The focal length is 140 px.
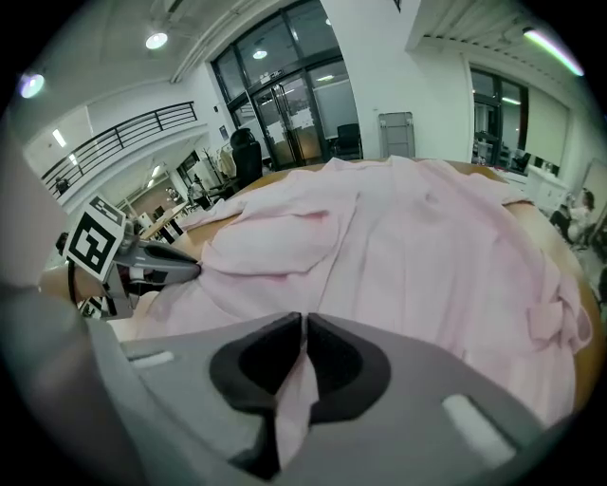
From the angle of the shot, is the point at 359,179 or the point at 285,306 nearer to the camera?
the point at 285,306

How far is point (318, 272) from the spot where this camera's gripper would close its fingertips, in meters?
0.049

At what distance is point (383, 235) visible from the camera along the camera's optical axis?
0.157 metres

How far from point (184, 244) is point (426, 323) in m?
0.524

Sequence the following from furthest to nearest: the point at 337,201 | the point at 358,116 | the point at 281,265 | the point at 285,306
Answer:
the point at 358,116 → the point at 337,201 → the point at 281,265 → the point at 285,306

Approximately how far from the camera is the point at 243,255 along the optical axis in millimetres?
199

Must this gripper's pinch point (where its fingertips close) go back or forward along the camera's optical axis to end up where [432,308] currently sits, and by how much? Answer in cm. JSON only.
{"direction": "back", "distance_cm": 2.2}

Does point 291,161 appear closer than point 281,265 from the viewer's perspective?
No

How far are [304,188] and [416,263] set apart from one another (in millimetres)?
304

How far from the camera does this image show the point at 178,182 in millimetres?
4481

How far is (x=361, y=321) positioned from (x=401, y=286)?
0.154 feet

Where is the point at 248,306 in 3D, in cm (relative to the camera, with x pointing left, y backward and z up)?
(5.8, -13.7, -6.5)

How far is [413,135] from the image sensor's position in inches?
75.91

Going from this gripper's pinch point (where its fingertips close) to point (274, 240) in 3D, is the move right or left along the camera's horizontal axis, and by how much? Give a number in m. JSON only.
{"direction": "left", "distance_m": 0.038}

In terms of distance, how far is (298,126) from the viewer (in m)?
3.079

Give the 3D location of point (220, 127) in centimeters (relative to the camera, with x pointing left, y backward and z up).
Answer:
(265.2, -338.1, 366.2)

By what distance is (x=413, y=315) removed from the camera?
0.286 ft

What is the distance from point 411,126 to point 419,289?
343.7 cm

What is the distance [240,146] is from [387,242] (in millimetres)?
1423

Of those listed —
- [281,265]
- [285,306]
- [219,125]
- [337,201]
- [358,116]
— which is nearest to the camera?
[285,306]

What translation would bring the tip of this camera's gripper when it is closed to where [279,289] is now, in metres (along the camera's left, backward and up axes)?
(0.019, -0.036, 0.005)

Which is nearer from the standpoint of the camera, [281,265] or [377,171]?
[281,265]

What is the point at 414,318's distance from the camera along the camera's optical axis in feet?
0.279

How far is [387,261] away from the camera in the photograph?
0.131 m

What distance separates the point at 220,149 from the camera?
12.420 ft

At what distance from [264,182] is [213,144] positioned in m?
5.442

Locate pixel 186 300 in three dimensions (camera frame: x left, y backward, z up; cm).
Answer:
(17.2, -16.5, -8.2)
